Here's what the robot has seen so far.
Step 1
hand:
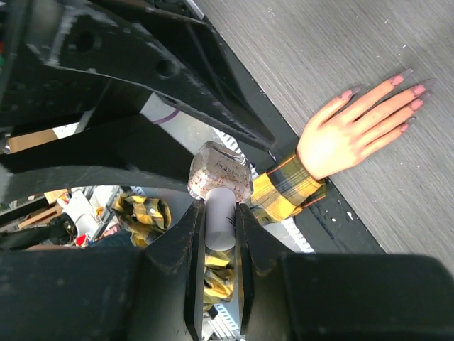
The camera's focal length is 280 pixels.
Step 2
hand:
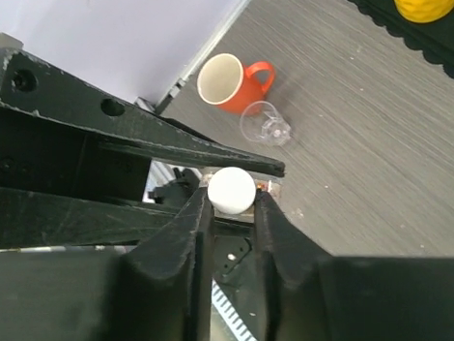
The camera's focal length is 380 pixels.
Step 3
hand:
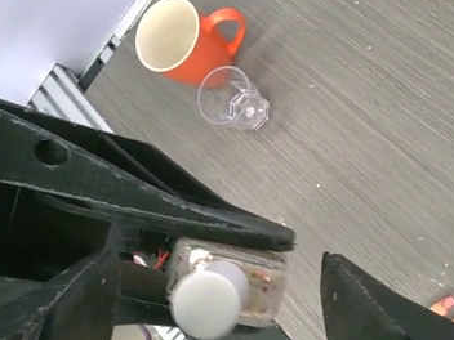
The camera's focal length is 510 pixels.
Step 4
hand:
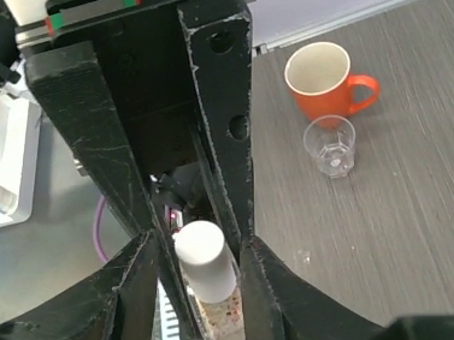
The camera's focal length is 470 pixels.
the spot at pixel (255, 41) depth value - 32.8 inches
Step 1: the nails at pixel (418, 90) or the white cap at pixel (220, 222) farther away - The nails
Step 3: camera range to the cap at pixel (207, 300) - 5.8 inches
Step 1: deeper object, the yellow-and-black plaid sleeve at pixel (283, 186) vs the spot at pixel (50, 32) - The yellow-and-black plaid sleeve at pixel (283, 186)
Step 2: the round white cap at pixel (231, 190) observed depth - 5.0 inches
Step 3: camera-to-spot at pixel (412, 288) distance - 19.3 inches
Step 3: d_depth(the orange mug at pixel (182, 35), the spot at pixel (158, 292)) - 16.1 inches
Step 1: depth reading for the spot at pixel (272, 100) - 16.9 inches
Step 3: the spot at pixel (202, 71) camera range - 22.2 inches
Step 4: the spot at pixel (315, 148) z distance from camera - 25.2 inches
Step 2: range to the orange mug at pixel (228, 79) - 23.9 inches
